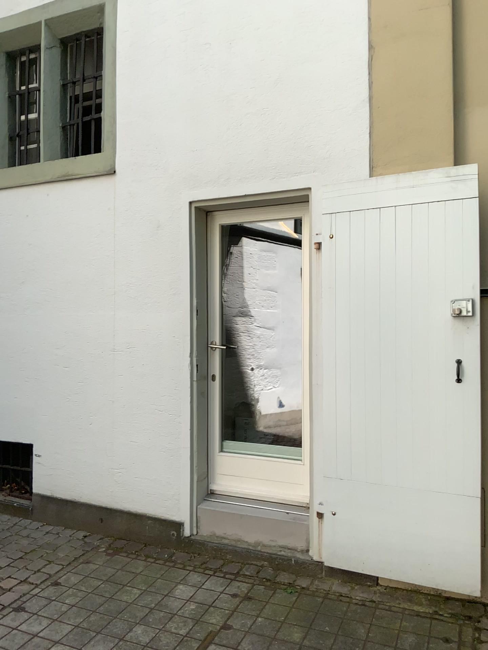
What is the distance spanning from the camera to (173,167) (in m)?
3.40

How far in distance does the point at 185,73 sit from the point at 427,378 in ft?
7.66

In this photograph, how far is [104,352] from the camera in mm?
3588

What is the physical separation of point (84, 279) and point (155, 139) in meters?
1.04

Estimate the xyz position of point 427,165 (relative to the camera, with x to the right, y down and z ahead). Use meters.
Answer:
(0.94, -0.82, 2.80)

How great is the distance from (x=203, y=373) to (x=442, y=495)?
59.0 inches

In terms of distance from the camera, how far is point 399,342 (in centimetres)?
272

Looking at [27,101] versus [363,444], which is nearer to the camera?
[363,444]

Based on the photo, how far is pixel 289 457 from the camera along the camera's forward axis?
3.38 meters

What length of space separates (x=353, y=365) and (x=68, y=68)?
3068mm

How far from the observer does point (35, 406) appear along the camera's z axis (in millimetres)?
3814

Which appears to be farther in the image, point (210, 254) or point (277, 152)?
point (210, 254)

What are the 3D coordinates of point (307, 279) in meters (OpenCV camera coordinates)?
(0.36, -0.25, 3.14)

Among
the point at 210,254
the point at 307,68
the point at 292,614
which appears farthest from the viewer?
the point at 210,254

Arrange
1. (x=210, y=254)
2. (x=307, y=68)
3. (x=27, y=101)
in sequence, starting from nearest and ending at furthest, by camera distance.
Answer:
(x=307, y=68) < (x=210, y=254) < (x=27, y=101)

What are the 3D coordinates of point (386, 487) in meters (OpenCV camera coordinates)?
(0.72, 0.84, 2.75)

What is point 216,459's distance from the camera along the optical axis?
3.43m

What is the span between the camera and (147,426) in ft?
11.3

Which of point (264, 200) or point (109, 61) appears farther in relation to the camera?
point (109, 61)

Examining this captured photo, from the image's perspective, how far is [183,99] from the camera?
3.38 m

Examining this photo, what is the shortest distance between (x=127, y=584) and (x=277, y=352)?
2190 mm

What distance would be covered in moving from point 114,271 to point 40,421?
1.20m

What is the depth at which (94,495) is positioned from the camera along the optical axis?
3.61 metres
